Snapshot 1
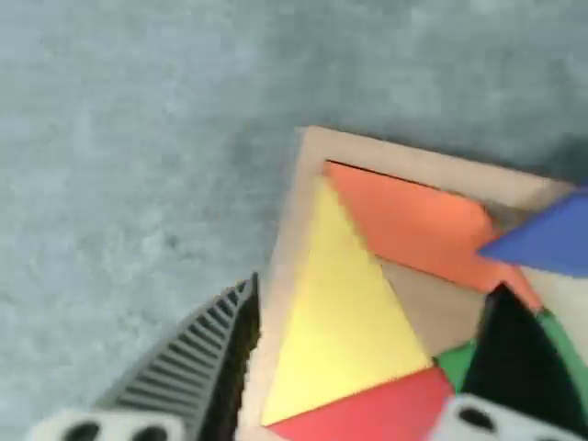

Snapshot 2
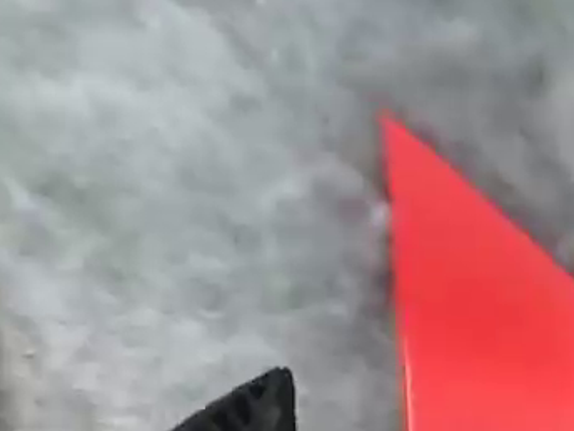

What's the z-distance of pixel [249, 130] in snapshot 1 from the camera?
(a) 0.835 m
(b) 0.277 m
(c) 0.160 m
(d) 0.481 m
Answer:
c
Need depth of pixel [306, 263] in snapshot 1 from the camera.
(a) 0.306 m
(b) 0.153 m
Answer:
b
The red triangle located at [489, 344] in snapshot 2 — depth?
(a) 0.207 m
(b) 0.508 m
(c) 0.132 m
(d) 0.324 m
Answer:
c
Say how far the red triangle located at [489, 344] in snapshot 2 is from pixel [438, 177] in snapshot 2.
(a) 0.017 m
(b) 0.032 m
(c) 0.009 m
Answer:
b
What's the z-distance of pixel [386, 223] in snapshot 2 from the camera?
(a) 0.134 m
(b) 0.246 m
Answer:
a
